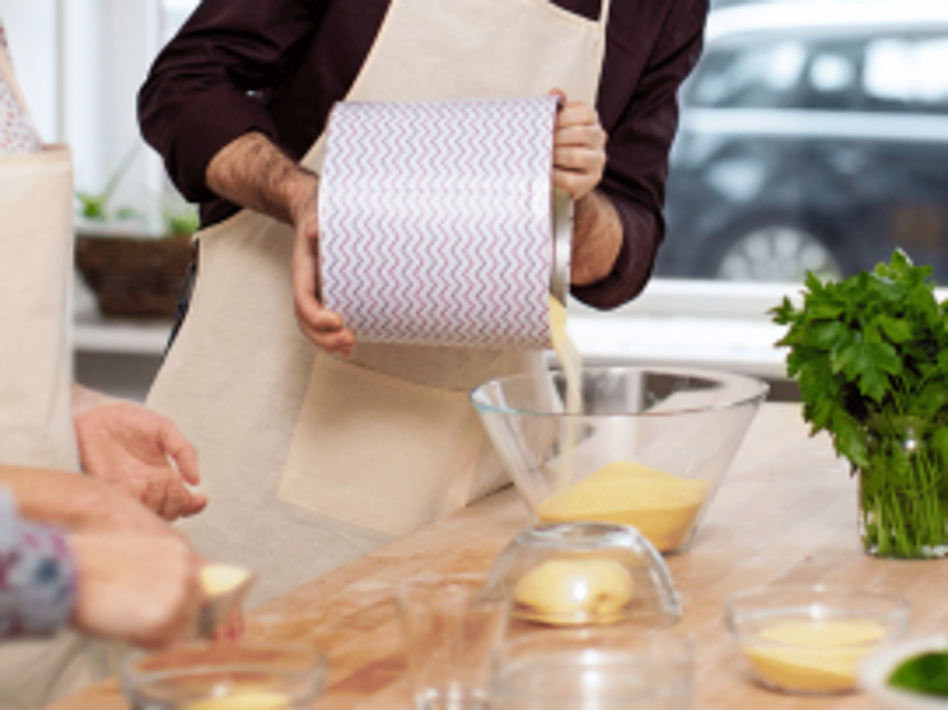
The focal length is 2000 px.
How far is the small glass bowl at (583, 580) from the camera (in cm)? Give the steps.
Opposite edges: (486, 584), (674, 584)
Physical span ≈ 13.4 cm
Span in the image = 674 - 486 = 188 px
Depth = focal length * physical span / span in the image = 2000 * 13.4 / 188 = 142.6 cm
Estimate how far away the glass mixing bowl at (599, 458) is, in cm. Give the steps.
Opposite edges: (470, 397), (765, 395)
Physical span ≈ 24.1 cm
Span in the image = sqrt((765 - 470)^2 + (397 - 395)^2) = 295 px
Depth = focal length * physical span / span in the image = 2000 * 24.1 / 295 = 163.4 cm
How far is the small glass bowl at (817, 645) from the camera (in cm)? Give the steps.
Opposite edges: (726, 617), (909, 617)
Physical span ≈ 12.3 cm
Span in the image = 909 - 726 = 183 px
Depth = focal length * physical span / span in the image = 2000 * 12.3 / 183 = 134.4 cm
